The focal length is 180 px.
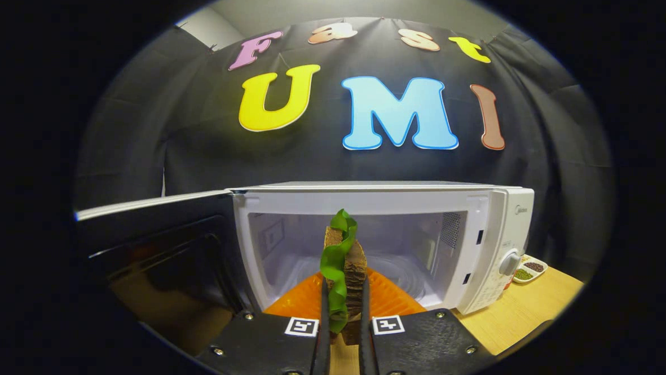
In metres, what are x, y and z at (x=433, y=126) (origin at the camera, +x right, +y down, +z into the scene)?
(0.302, -0.219, 0.479)

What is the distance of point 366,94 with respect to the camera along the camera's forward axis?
1.687 feet

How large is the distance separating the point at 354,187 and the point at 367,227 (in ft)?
1.010

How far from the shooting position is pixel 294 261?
1.274 ft

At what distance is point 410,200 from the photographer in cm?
17.8

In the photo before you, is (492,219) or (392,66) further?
(392,66)

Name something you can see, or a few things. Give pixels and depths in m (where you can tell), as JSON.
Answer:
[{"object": "microwave", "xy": [374, 240], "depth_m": 0.456}, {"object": "orange ridged plate", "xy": [300, 297], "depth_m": 0.090}, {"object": "wooden table", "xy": [520, 311]}, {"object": "food", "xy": [345, 269]}]

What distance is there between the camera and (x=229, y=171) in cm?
58.7

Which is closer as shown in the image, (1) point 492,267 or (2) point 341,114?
(1) point 492,267

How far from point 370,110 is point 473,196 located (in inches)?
17.36

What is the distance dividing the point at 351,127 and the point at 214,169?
20.42 inches

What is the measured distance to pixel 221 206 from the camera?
0.161m

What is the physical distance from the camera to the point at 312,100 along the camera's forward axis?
0.540m

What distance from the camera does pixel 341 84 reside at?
0.530 m

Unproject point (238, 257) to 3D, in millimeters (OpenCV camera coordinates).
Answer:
(-113, 91, 183)

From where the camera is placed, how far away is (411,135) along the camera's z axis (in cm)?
49.2

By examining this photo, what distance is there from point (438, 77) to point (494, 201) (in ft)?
1.988

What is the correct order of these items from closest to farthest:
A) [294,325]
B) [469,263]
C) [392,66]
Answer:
1. [294,325]
2. [469,263]
3. [392,66]
